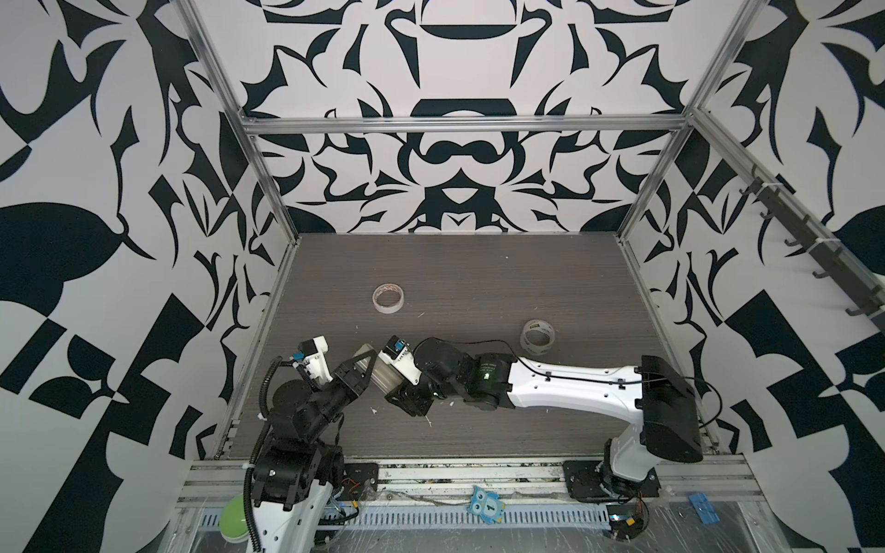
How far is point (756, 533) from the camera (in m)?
0.699
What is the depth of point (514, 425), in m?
0.842
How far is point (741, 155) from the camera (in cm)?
76.9
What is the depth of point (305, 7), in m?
0.753
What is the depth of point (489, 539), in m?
0.697
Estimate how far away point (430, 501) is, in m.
0.735
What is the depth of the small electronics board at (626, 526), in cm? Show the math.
Real size ~ 7.0 cm
Edges: (608, 526), (643, 526)
Apparent size = 643 - 608 = 35 px
Focal length ~ 350 px
Distance = focal length * real size / apparent size = 350 * 7.0 / 35 = 70.0 cm
